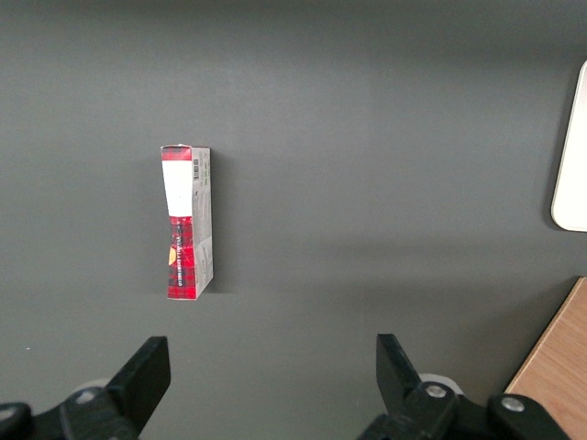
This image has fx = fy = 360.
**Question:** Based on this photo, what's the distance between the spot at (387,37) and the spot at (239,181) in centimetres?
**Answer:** Around 28.9 centimetres, point to point.

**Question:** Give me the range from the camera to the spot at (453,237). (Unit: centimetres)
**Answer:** That's 54.9 centimetres.

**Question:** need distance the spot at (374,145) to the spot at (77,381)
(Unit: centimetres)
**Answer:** About 66.2 centimetres, straight-line.

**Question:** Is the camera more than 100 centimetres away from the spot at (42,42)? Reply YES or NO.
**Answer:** NO

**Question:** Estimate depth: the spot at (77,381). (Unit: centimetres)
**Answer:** About 64.2 centimetres from the camera.

